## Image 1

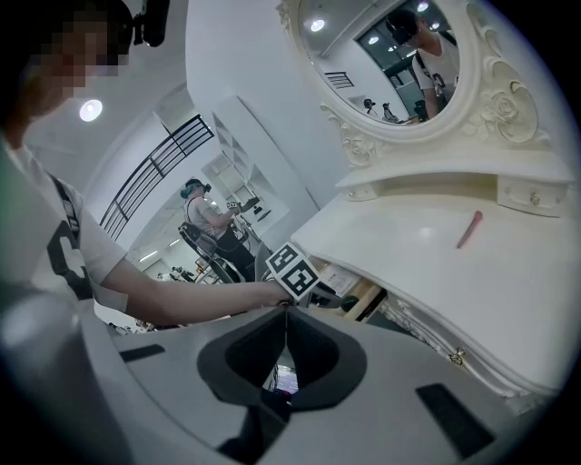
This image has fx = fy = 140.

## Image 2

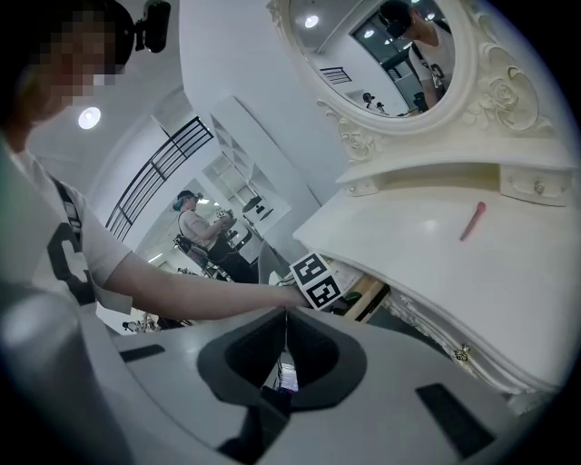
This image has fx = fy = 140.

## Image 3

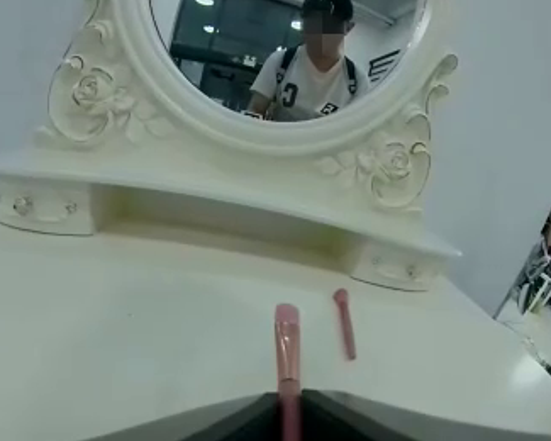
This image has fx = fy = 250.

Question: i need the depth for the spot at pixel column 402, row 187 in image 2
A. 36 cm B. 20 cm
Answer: A.

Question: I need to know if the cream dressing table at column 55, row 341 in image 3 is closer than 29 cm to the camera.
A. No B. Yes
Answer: B.

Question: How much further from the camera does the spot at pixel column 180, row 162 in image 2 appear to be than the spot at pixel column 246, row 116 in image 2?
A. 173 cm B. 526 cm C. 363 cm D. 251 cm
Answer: A.

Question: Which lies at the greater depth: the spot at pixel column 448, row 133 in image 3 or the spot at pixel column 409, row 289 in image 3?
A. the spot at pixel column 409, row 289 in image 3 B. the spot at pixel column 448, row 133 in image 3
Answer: B.

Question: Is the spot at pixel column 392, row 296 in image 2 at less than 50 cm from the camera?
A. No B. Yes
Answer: B.

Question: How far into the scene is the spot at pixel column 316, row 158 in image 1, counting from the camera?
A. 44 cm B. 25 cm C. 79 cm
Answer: C.

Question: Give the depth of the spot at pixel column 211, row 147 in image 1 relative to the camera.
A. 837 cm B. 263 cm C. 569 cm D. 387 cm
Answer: B.

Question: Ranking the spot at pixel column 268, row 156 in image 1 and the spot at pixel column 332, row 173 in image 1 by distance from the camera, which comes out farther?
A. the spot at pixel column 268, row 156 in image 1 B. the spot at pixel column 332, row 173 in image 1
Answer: A.

